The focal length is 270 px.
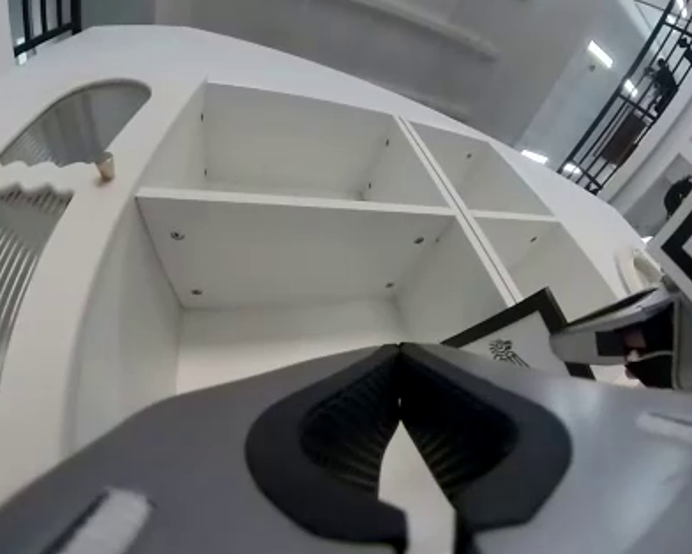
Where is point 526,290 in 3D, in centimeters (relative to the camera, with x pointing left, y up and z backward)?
(-40.1, -4.6, -52.0)

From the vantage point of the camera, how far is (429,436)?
99mm

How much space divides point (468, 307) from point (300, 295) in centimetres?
26.2

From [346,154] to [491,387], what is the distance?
23.12 inches

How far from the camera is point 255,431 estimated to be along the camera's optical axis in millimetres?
65

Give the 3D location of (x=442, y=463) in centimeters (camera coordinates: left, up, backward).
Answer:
(-3.3, -7.4, -9.3)

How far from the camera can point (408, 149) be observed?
1.469ft

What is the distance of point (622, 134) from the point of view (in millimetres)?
2336

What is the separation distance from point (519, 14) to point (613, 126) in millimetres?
2407

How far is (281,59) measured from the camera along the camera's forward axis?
1335 millimetres

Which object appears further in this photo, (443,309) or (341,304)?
(341,304)

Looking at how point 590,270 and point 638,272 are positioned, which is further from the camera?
point 638,272

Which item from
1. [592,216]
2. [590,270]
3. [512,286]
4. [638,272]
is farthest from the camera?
[592,216]

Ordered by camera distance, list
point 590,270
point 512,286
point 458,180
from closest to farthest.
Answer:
point 512,286
point 590,270
point 458,180

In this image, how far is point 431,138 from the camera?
1.796 feet

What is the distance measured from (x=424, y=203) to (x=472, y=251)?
0.13m

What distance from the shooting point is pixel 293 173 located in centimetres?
59.2

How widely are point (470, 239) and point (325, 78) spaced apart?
4.726 ft

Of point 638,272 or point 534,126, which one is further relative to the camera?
point 534,126

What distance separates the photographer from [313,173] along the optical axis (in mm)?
601

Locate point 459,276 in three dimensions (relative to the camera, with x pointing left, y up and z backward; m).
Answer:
(-0.154, -0.003, -0.345)

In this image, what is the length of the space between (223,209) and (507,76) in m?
5.11

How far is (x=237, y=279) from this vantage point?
380 mm
